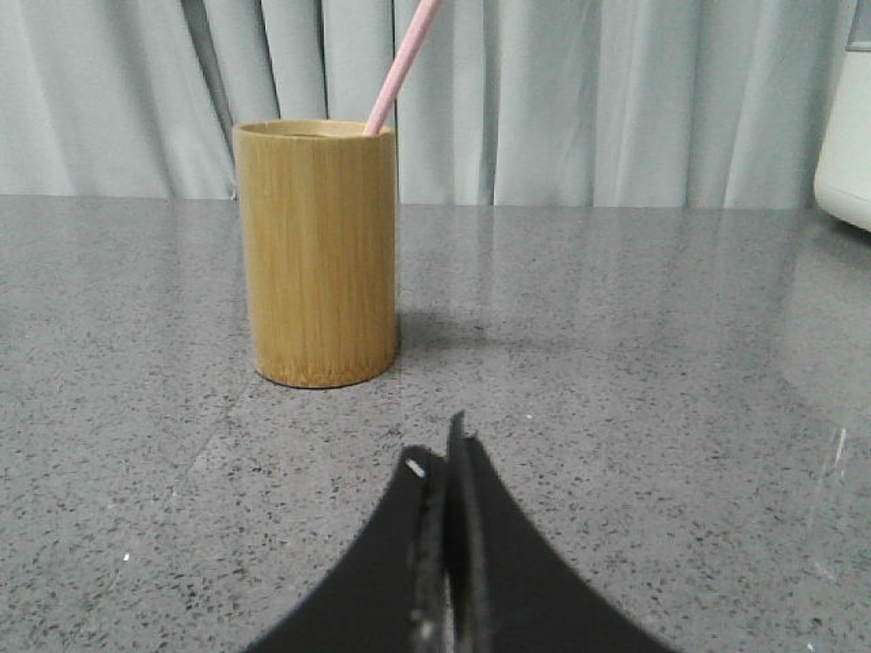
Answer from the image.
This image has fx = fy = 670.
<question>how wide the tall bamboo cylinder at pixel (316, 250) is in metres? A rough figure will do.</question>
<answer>From the image, the width of the tall bamboo cylinder at pixel (316, 250) is estimated at 0.08 m.</answer>
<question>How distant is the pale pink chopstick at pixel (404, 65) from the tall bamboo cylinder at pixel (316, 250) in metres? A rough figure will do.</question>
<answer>The straight-line distance between the tall bamboo cylinder at pixel (316, 250) and the pale pink chopstick at pixel (404, 65) is 0.10 m.</answer>
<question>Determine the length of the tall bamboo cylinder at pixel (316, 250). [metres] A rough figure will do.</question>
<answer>The maximum extent of the tall bamboo cylinder at pixel (316, 250) is roughly 0.15 m.</answer>
